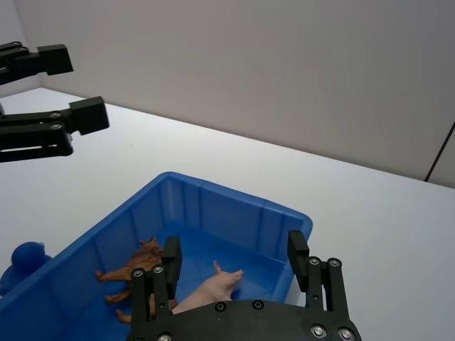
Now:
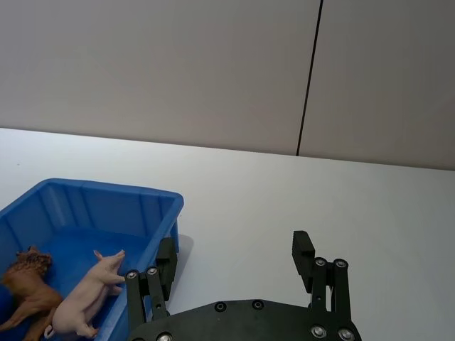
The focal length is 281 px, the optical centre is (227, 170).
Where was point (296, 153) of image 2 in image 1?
[425, 179]
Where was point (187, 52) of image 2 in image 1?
[318, 48]
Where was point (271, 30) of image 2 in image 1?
[436, 29]
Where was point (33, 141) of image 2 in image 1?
[144, 123]
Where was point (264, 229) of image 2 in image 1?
[391, 271]
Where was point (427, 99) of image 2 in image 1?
out of view
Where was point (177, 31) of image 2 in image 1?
[312, 24]
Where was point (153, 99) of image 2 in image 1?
[268, 96]
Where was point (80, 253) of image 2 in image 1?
[188, 254]
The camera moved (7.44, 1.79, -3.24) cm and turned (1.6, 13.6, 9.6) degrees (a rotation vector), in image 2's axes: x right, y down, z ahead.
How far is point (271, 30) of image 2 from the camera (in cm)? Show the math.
Same point in image 1: (436, 29)
Lens distortion: small
Without the rotation = (436, 29) rotated by (-1.6, -13.6, -9.6) degrees = (324, 31)
Shift in x = 324 − 271 = 53 px
Pixels from centre = 324 − 227 = 97 px
Depth = (focal length × move right − pixels from centre × move ahead) / shift = (281 × 7.44 − 97 × (-3.24)) / 53 = (2090.64 − (-314.28)) / 53 = 2404.92 / 53 = 45.4 cm
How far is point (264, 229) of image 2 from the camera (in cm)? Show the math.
Same point in image 1: (391, 271)
Lens distortion: small
Without the rotation = (391, 271) rotated by (-1.6, -13.6, -9.6) degrees = (326, 248)
Shift in x = 326 − 264 = 62 px
Pixels from centre = 326 − 227 = 99 px
Depth = (focal length × move right − pixels from centre × move ahead) / shift = (281 × 7.44 − 99 × (-3.24)) / 62 = (2090.64 − (-320.76)) / 62 = 2411.4 / 62 = 38.9 cm
